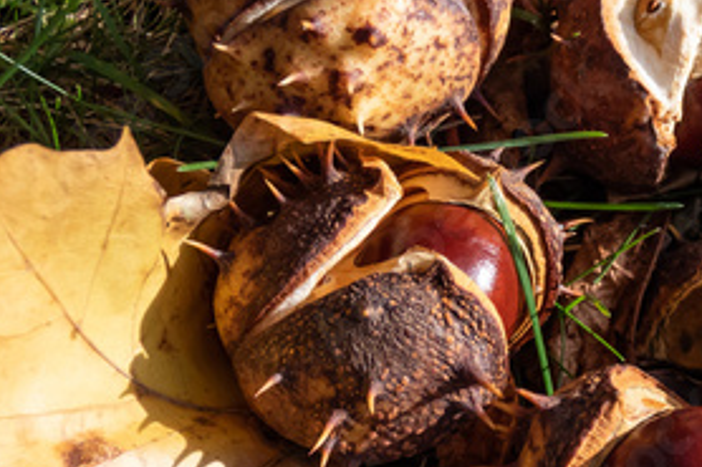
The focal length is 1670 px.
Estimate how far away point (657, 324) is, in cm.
27.3
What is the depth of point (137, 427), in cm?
23.8
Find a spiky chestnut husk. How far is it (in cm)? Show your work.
Position in the image: (352, 309)
Endpoints: (271, 117), (438, 440)
Span in the image = √((438 − 271)² + (440 − 117)²) = 364 px
True span ≈ 5.2 cm
Depth = focal length × true span / span in the image = 1670 × 5.2 / 364 = 23.9 cm
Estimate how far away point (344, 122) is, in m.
0.250
